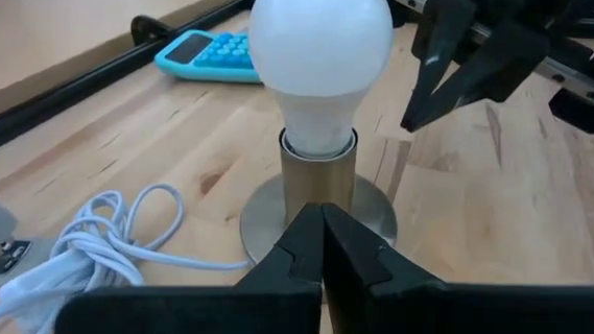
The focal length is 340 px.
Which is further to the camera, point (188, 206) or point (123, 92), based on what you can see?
point (123, 92)

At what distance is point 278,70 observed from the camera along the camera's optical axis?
123 mm

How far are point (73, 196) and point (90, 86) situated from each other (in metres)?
0.19

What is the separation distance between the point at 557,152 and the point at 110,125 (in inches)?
15.85

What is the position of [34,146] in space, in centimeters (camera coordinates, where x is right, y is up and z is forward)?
(-24.8, 1.9, 31.2)

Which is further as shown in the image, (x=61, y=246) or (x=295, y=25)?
(x=61, y=246)

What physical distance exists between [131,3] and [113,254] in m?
0.66

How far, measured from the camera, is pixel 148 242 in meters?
0.22

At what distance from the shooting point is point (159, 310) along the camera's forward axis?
35 mm

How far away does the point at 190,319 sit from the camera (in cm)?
3.5

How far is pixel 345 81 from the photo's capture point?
0.12 metres

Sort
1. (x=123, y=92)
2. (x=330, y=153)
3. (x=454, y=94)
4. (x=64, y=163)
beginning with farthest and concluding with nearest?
(x=123, y=92)
(x=64, y=163)
(x=454, y=94)
(x=330, y=153)

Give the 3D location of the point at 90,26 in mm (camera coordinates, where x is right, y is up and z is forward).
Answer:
(-344, 234, 549)

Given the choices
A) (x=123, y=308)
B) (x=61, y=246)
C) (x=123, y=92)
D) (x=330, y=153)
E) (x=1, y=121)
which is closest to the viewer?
(x=123, y=308)

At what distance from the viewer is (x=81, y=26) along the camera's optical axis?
552 mm

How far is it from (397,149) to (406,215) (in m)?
0.07

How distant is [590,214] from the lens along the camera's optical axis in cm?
22.1

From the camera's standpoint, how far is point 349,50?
11.7 cm

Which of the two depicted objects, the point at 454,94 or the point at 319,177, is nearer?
the point at 319,177

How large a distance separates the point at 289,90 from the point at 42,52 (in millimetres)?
509

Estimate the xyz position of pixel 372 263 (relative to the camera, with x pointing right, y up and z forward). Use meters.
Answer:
(0.015, -0.019, 0.067)

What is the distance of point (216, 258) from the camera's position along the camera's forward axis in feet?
0.68

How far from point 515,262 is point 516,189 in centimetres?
6.7
